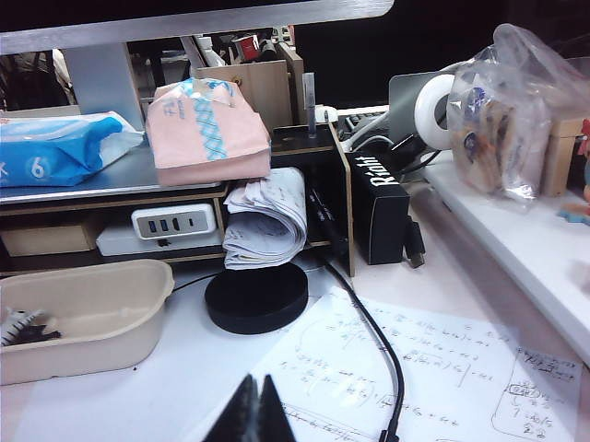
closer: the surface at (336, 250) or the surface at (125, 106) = surface at (336, 250)
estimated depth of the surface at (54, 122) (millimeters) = 463
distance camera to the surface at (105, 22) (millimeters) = 396
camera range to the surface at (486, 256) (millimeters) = 459
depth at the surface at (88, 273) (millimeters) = 408
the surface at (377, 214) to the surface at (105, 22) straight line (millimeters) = 322
